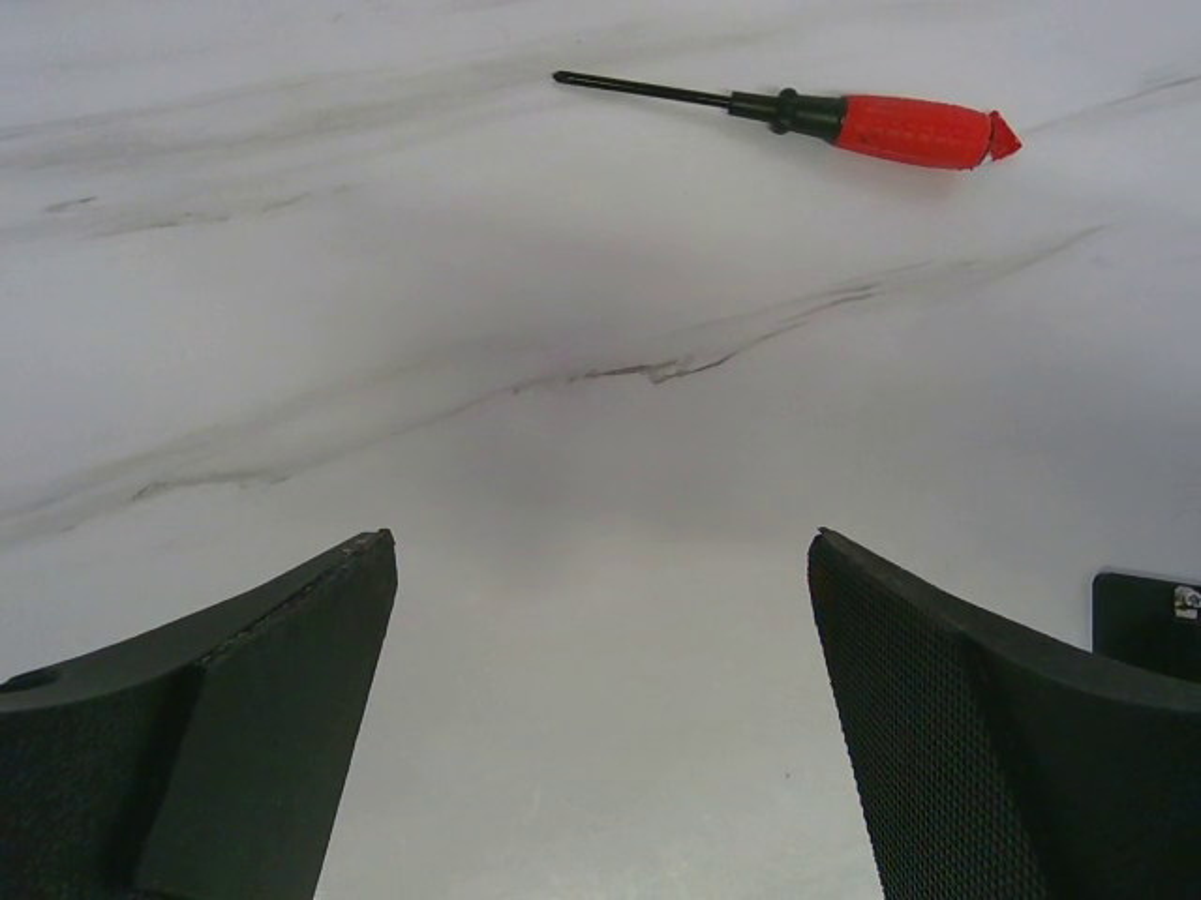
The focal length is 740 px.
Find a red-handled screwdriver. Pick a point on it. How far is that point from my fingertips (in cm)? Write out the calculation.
Where the fingertips would meet: at (569, 541), depth ≈ 15.0 cm
Red-handled screwdriver: at (920, 132), depth ≈ 27.2 cm
Forward = object depth - fingertip depth = 27.2 - 15.0 = 12.2 cm
Right of the fingertips ≈ 12.6 cm
Down from the fingertips ≈ -13.8 cm
Total distance = √(forward² + right² + down²) = √(12.2² + 12.6² + (-13.8)²) = 22.3 cm
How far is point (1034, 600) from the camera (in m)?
0.259
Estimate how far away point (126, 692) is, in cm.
7.1
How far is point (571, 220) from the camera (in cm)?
27.2
